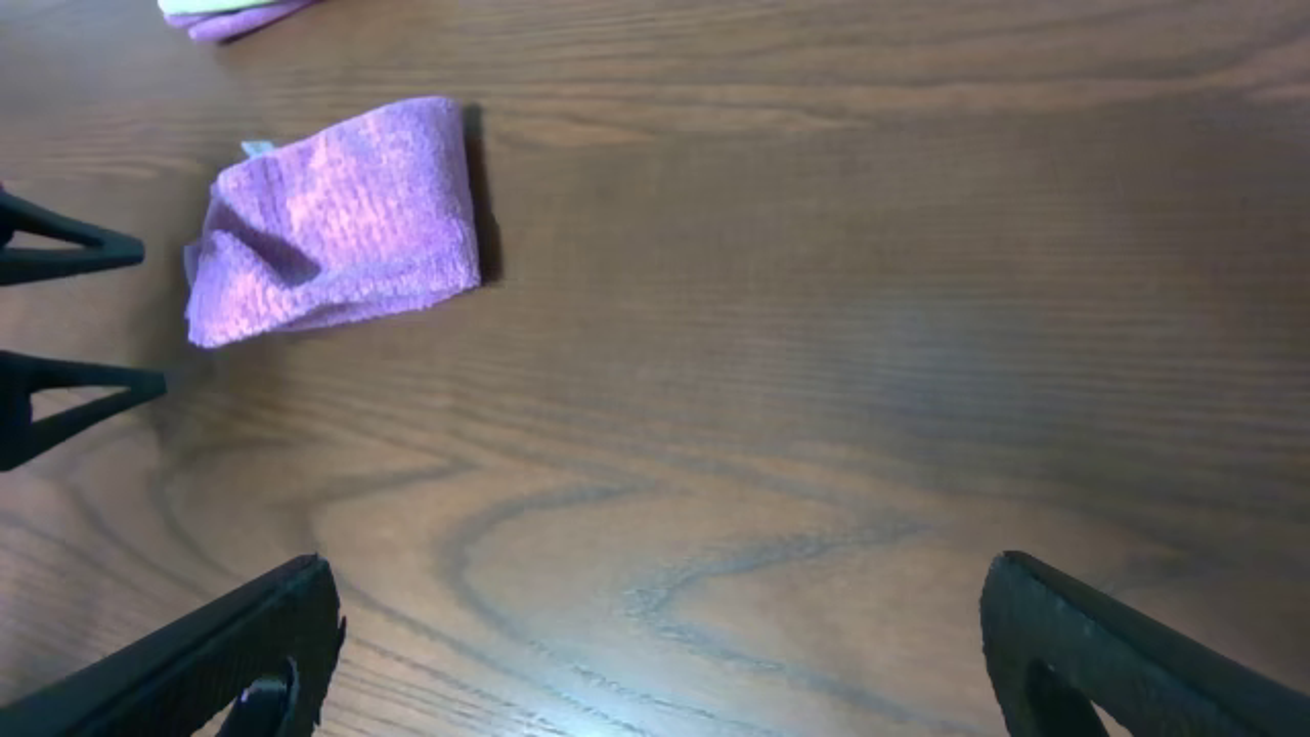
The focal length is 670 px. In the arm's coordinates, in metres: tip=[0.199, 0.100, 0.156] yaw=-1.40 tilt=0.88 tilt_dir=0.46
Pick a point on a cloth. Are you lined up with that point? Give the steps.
Cloth: at (338, 238)
Going straight down, the gripper lands at: (806, 634)
Offset right in the image ~ -0.221 m
Offset up in the image ~ 0.194 m
Image right, in the arm's axes = (cos(yaw), sin(yaw)) = (cos(-1.40), sin(-1.40)) = (0.170, -0.985)
Image up, in the arm's axes = (-sin(yaw), cos(yaw)) = (0.985, 0.170)
Move = offset right * image right + offset up * image up = -0.221 * (0.170, -0.985) + 0.194 * (0.985, 0.170) = (0.154, 0.251) m
New position = tip + move = (0.199, 0.100) + (0.154, 0.251) = (0.353, 0.351) m
Distance to move = sqrt(0.154**2 + 0.251**2) = 0.294 m
Lined up (within 0.02 m)? 0.294 >= 0.02, so no
